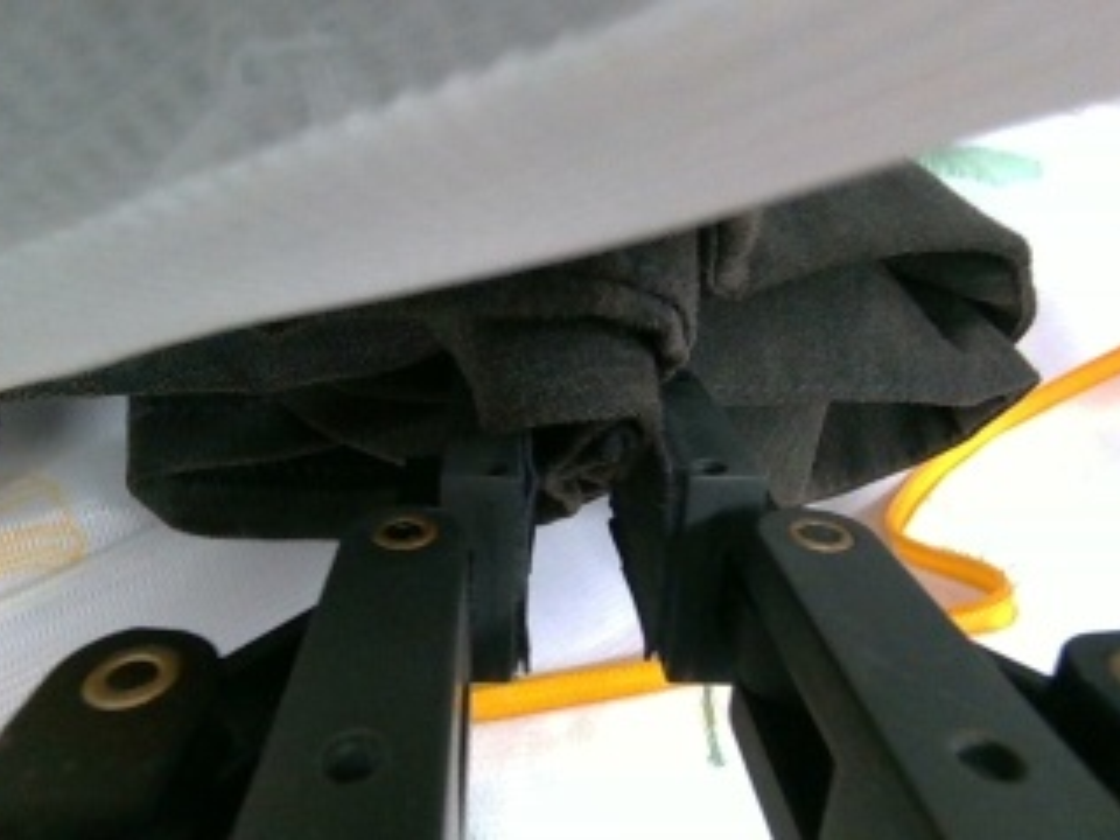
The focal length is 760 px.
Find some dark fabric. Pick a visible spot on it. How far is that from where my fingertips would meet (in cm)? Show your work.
Where the fingertips would meet: pixel (586, 470), depth ~ 11.4 cm
Dark fabric: pixel (838, 306), depth ~ 11.4 cm
Forward = object depth - fingertip depth = 11.4 - 11.4 = 0.0 cm
Right of the fingertips ~ 3.8 cm
Down from the fingertips ~ -2.5 cm
Total distance = sqrt(forward**2 + right**2 + down**2) = sqrt(0.0**2 + 3.8**2 + (-2.5)**2) = 4.5 cm
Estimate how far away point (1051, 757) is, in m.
0.049
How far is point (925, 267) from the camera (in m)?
0.124
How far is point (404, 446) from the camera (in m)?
0.111
